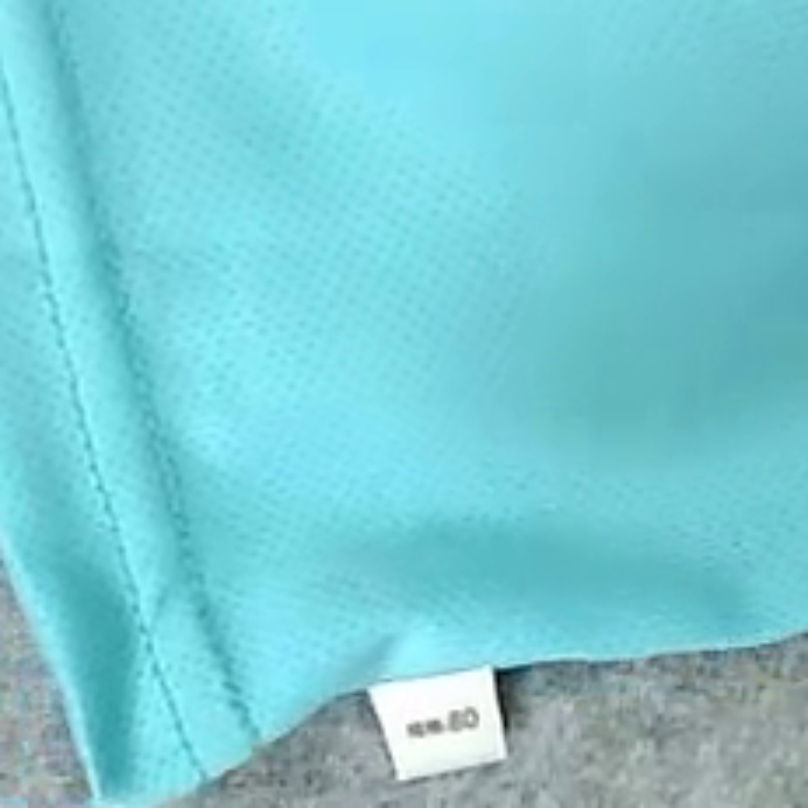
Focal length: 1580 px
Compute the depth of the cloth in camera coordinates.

17.0 cm

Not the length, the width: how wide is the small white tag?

1.4 cm

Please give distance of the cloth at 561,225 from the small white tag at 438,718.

6.0 cm

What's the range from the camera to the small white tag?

19.3 cm

